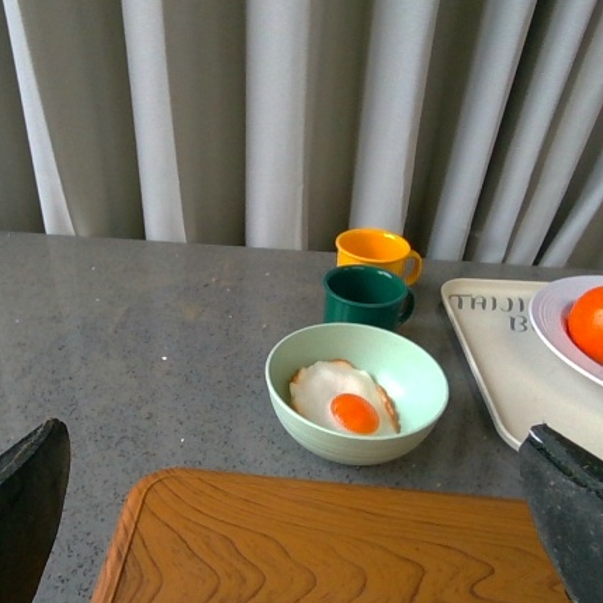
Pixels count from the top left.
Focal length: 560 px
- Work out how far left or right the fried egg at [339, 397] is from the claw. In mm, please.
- 66 mm to the right to line up with the fried egg at [339, 397].
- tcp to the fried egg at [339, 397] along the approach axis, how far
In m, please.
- Approx. 0.257 m.
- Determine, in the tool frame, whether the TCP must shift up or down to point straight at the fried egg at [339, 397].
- In the gripper's own frame, the vertical direction toward the fried egg at [339, 397] is down.
